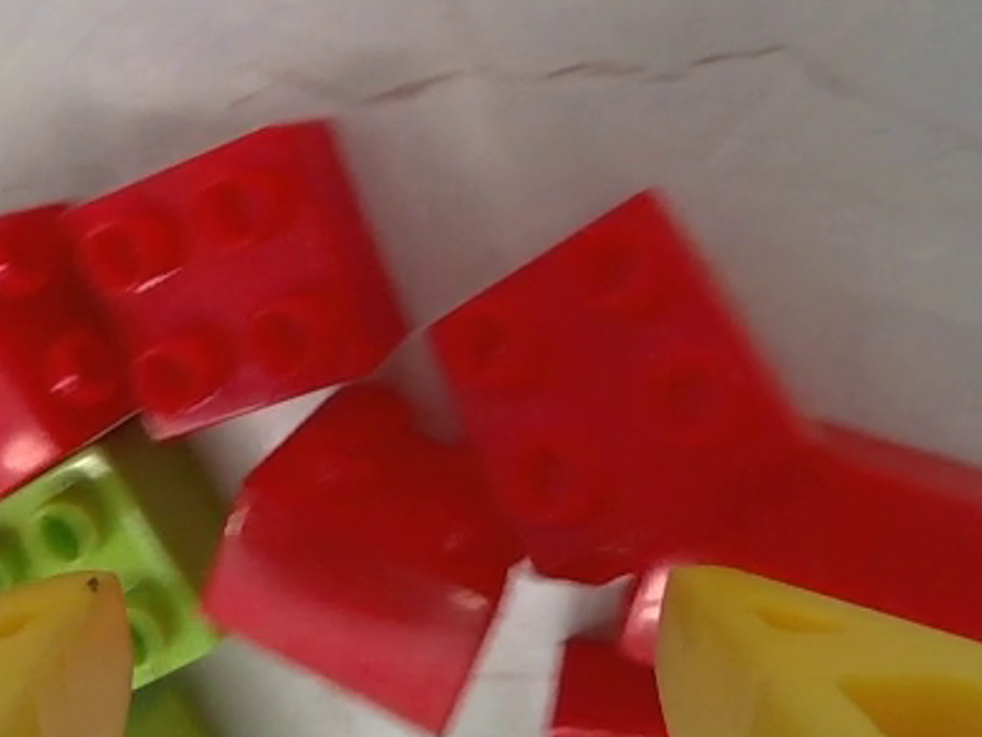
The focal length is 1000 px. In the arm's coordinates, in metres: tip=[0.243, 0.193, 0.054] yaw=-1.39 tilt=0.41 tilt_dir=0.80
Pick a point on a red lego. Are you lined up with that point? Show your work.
Red lego: pixel (238, 276)
Spot straight below the gripper: (423, 554)
Gap right in the picture ≈ -0.024 m
Gap up in the picture ≈ 0.028 m
Picture right, in the arm's axes = (cos(yaw), sin(yaw)) = (cos(-1.39), sin(-1.39)) = (0.180, -0.984)
Picture up, in the arm's axes = (-sin(yaw), cos(yaw)) = (0.984, 0.180)
Move = gap right × picture right + gap up × picture up = -0.024 × (0.180, -0.984) + 0.028 × (0.984, 0.180) = (0.023, 0.029) m
Goal = tip + move = (0.243, 0.193) + (0.023, 0.029) = (0.266, 0.222) m
Distance to move = √(0.023² + 0.029²) = 0.037 m
Lined up (within 0.02 m)? 0.037 ≥ 0.02, so no
